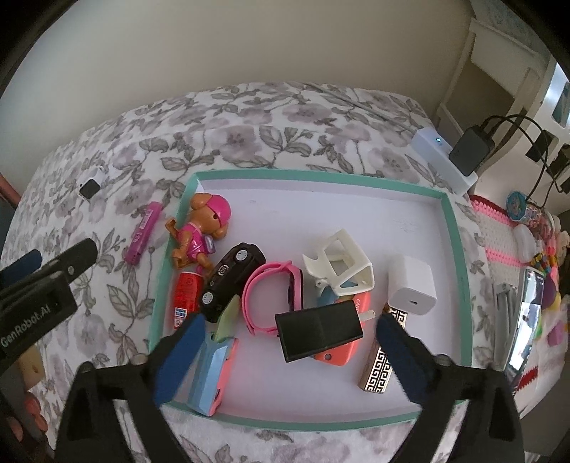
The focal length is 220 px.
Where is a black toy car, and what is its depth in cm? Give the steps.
Position in the image: (231, 277)
Edges: (213, 269), (242, 291)
Size in pixels = √((242 − 213)² + (291 − 269)²) = 36 px
Real size ≈ 3.0 cm
Depth = focal length × real size ÷ size in pixels = 220 × 3.0 ÷ 36 = 18.3 cm
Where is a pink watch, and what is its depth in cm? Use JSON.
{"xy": [274, 295], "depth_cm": 19.3}
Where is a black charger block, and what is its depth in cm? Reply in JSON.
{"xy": [319, 333], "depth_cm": 12.4}
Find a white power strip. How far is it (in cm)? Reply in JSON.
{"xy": [442, 156], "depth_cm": 23.6}
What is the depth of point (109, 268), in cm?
20.8
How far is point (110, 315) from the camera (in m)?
0.19
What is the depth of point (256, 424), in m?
0.13
